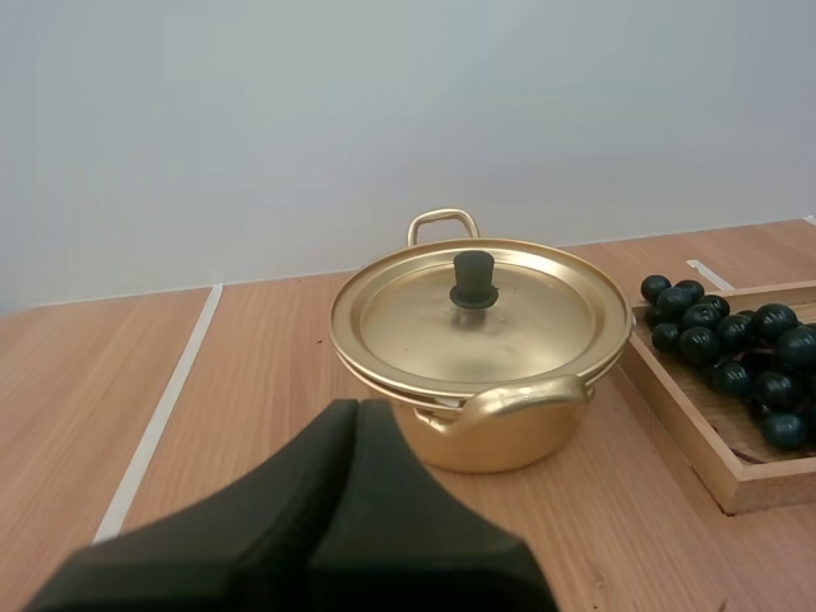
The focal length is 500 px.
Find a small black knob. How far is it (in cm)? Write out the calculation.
Location: (472, 279)
Edges: (474, 251), (474, 309)
Size in the image = 309 − 251 = 58 px
True size ≈ 3.2 cm
Depth = focal length × true size / size in the image = 500 × 3.2 / 58 = 27.6 cm
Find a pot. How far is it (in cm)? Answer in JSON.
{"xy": [504, 440], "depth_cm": 24.4}
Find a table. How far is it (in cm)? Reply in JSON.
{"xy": [256, 384], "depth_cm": 35.6}
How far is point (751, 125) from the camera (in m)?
0.463
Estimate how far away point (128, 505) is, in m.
0.273
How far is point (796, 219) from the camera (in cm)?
52.1
